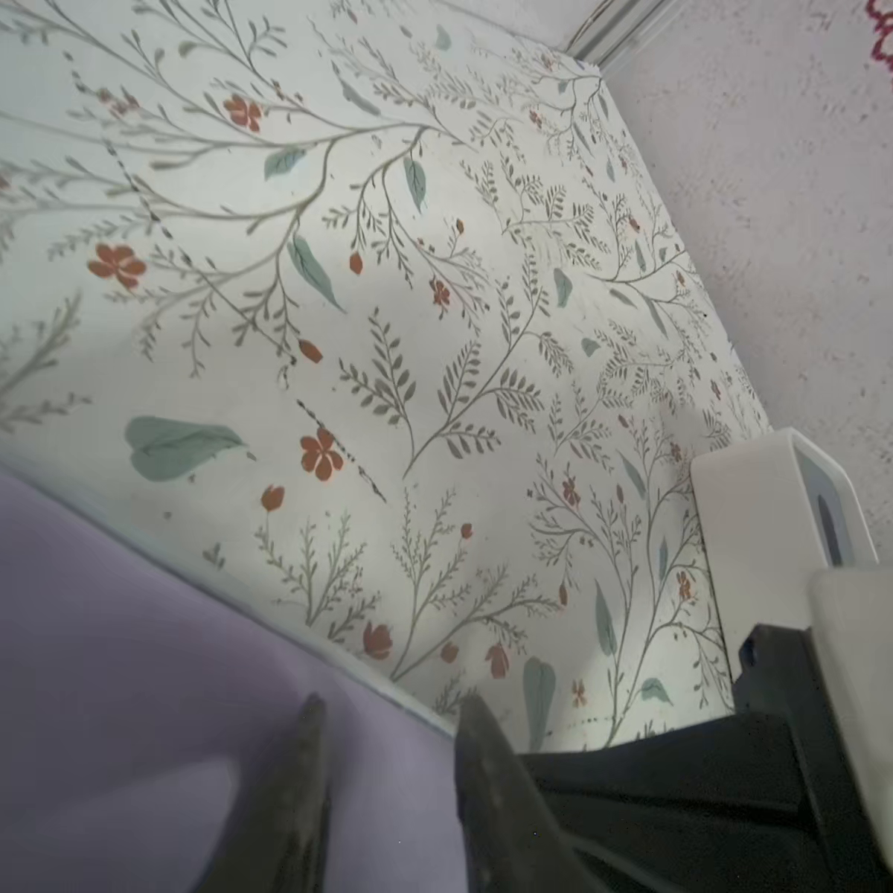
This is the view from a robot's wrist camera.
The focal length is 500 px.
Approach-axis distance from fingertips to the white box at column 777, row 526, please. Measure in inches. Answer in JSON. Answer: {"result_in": 6.9}
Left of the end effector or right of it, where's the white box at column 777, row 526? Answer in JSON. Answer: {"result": "right"}
